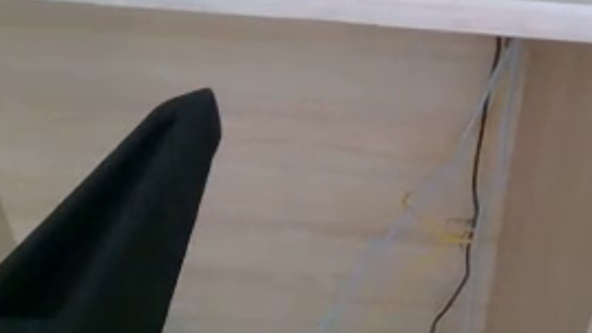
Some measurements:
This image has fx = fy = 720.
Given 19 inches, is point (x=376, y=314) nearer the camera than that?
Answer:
No.
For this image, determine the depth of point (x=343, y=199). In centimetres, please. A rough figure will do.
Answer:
Approximately 102 centimetres.
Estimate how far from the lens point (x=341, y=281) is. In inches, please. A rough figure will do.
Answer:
Point (x=341, y=281) sits about 45 inches away.
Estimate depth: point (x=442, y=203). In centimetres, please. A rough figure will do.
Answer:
Close to 98 centimetres.
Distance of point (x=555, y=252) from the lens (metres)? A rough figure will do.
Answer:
It's 0.59 metres away.
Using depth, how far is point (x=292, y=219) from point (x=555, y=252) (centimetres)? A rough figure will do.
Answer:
The distance is about 53 centimetres.
